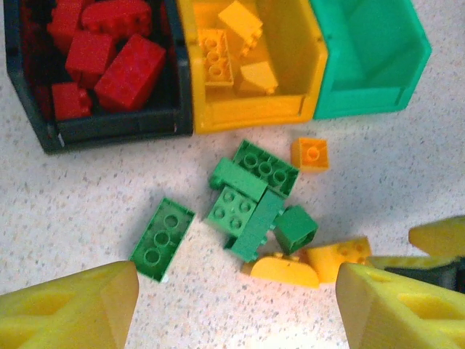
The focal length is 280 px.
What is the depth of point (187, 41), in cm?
21.7
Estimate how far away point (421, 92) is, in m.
0.37
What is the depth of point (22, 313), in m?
0.06
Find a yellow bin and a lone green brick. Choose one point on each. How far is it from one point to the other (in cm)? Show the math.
Yellow bin: at (251, 113), depth: about 26.0 cm
Lone green brick: at (161, 238), depth: about 23.9 cm
Difference across the image: about 13.5 cm
Depth difference = 26.0 - 23.9 = 2.1 cm
Distance = sqrt(difference across the image^2 + depth difference^2) = sqrt(13.5^2 + 2.1^2) = 13.7 cm
